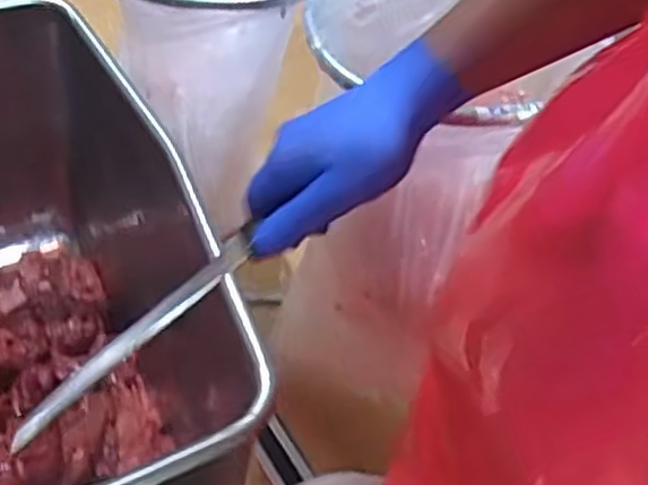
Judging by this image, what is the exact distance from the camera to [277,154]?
0.51 m

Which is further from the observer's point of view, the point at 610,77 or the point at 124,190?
the point at 124,190

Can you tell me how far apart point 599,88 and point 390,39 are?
0.64 metres

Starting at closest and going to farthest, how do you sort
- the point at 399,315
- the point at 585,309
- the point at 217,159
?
the point at 585,309, the point at 399,315, the point at 217,159

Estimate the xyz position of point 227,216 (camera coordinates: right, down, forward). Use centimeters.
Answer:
(-15.7, -4.5, 132.2)

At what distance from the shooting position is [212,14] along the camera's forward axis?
0.91m

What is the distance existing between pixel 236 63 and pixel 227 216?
0.36 m

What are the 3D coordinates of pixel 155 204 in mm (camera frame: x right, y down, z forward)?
(-298, -70, 1432)

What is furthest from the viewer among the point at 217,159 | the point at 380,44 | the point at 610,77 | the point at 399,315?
the point at 217,159

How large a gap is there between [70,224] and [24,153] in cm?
17.5

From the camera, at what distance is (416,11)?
98.5cm

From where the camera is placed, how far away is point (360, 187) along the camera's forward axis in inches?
19.50

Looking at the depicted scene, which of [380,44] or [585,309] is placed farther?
[380,44]

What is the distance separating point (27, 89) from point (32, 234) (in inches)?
11.59

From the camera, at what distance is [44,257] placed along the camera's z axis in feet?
4.37

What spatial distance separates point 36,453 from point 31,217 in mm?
446

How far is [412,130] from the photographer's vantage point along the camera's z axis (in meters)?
0.49

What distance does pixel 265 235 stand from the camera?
1.676 feet

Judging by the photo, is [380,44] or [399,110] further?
[380,44]

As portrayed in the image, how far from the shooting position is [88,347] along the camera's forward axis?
1.18 meters

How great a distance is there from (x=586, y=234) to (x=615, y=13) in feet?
0.45

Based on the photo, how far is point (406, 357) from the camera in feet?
3.69

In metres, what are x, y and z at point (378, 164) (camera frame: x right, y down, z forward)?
(0.032, -0.048, 0.493)
